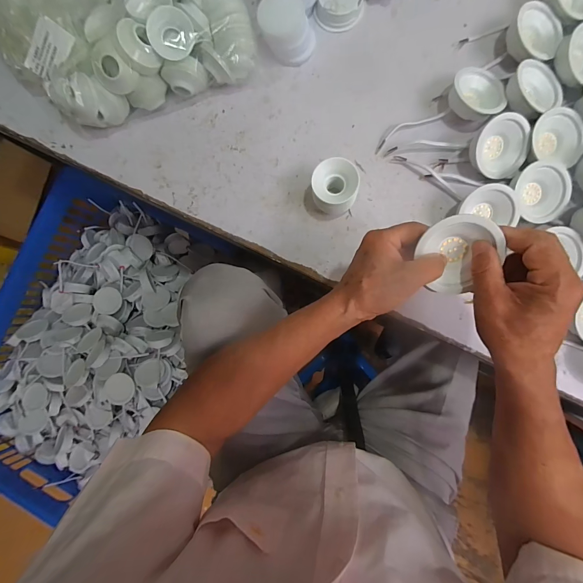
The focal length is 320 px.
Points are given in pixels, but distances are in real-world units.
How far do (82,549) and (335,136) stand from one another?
49.3cm

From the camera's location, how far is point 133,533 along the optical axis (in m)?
0.22

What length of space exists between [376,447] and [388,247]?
354 mm

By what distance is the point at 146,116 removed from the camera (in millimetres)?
463

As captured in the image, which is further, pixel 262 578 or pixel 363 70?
pixel 363 70

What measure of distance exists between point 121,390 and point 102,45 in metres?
0.67

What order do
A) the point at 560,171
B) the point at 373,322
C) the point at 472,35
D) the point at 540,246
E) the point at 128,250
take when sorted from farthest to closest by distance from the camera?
the point at 373,322 → the point at 128,250 → the point at 472,35 → the point at 560,171 → the point at 540,246

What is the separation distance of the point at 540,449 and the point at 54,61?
69.9 centimetres

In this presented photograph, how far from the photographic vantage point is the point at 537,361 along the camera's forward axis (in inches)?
9.95

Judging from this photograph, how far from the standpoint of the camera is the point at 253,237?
0.44m

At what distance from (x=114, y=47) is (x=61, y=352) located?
2.383ft

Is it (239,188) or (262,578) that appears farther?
(239,188)

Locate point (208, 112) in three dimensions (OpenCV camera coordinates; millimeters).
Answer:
(-122, -263, 463)

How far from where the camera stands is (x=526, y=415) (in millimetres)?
266

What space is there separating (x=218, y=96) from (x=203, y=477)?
19.34 inches

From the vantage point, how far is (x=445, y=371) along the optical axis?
0.51m

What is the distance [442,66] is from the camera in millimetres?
428

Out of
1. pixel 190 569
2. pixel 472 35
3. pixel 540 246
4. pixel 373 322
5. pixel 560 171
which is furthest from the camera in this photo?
pixel 373 322

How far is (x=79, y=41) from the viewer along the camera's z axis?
1.379 feet

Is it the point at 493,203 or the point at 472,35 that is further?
the point at 472,35

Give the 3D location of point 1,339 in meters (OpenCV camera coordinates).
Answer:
(-0.782, 0.130, 0.851)

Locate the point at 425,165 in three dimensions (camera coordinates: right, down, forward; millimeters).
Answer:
(177, -166, 416)

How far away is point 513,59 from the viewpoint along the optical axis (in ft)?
1.32
